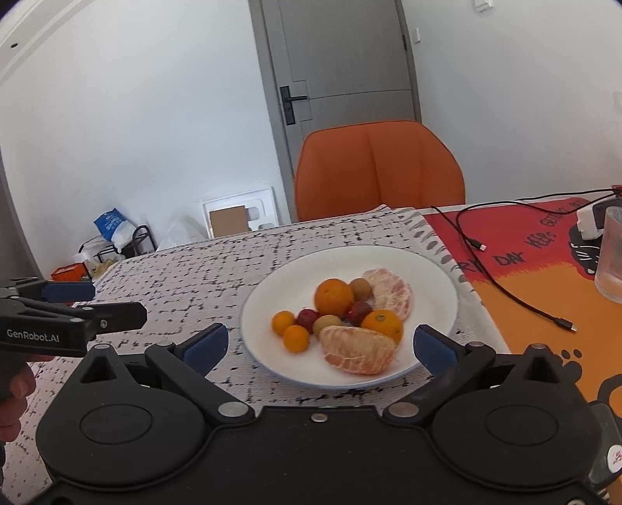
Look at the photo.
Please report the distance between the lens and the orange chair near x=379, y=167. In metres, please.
0.791 metres

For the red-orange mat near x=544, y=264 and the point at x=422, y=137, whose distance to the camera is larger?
the point at x=422, y=137

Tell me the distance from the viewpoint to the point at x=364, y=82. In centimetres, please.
144.5 centimetres

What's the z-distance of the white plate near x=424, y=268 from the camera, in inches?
11.6 inches

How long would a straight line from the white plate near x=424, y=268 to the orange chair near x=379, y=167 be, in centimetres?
56.6 centimetres

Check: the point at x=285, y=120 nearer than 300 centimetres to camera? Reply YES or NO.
YES

